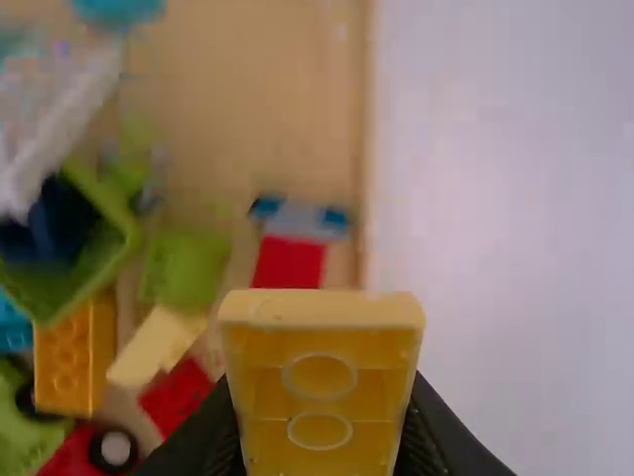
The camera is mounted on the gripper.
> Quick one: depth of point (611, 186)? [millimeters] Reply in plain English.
The camera sees point (611, 186) at a depth of 190 mm.
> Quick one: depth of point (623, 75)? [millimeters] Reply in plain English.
The camera sees point (623, 75) at a depth of 181 mm.
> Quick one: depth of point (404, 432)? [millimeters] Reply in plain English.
The camera sees point (404, 432) at a depth of 77 mm.
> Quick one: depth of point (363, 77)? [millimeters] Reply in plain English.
The camera sees point (363, 77) at a depth of 190 mm.
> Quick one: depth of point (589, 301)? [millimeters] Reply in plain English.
The camera sees point (589, 301) at a depth of 202 mm.
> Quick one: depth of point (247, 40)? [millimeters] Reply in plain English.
The camera sees point (247, 40) at a depth of 191 mm.
